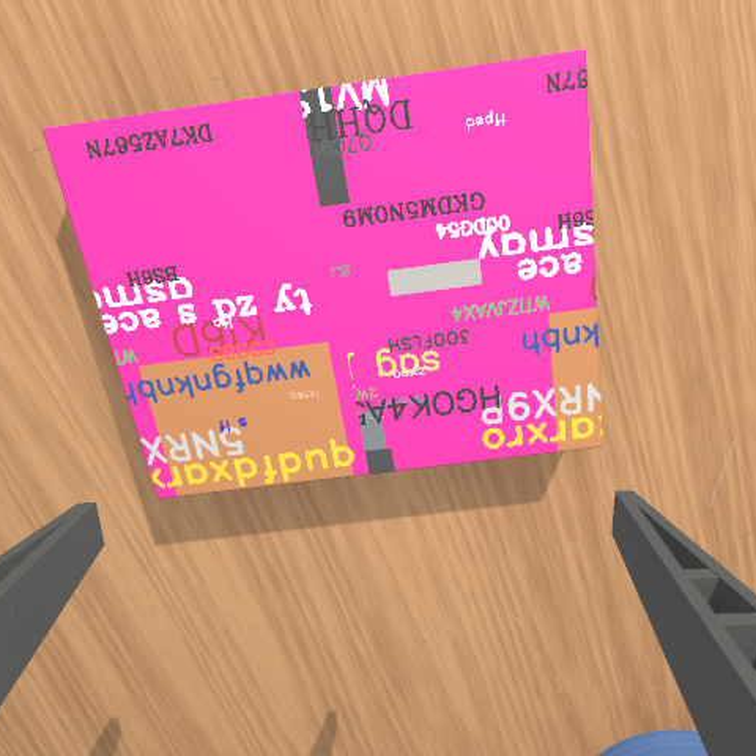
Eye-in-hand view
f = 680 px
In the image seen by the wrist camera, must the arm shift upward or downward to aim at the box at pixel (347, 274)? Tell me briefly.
Up, in its own frame.
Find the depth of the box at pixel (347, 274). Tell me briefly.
Roughly 210 mm.
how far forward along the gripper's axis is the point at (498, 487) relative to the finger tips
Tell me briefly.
It's 146 mm.
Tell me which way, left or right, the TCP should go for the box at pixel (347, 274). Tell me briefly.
Confirmed: left.
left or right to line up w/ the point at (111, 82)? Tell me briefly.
Confirmed: left.
